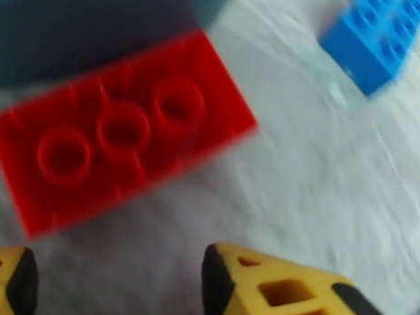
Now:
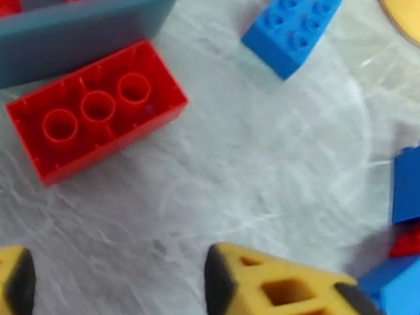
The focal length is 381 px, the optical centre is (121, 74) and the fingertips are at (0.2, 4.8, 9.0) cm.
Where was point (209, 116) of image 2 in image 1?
[278, 144]
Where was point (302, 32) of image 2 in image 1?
[395, 36]
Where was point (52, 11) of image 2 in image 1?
out of view
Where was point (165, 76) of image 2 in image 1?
[226, 86]
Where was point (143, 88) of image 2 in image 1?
[192, 102]
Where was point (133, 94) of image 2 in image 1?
[177, 111]
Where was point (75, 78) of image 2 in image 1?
[93, 81]
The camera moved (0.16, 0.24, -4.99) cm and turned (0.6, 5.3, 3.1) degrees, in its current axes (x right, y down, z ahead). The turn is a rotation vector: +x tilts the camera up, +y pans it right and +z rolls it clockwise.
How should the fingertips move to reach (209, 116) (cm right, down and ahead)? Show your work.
In image 1: (278, 144)
Lens distortion: too large to triangulate
Depth ~ 16.8 cm
Right of the camera = (x - centre x) * depth / focal length = (209 - 121) * 16.8 / 381 = 3.9 cm
Down from the camera = (y - centre y) * depth / focal length = (116 - 74) * 16.8 / 381 = 1.9 cm
Offset = (right, down, depth) - fingertips = (3.9, 1.9, 16.8) - (0.2, 4.8, 9.0) = (3.7, -2.9, 7.8) cm
Between the fingers? no
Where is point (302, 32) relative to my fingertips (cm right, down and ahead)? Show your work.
In image 1: (395, 36)
Lens distortion: too large to triangulate
Depth ~ 17.2 cm
Right of the camera ~ 9.0 cm
Down from the camera ~ -2.1 cm
Offset = (right, down, depth) - fingertips = (9.0, -2.1, 17.2) - (0.2, 4.8, 9.0) = (8.8, -6.9, 8.2) cm
Between the fingers? no
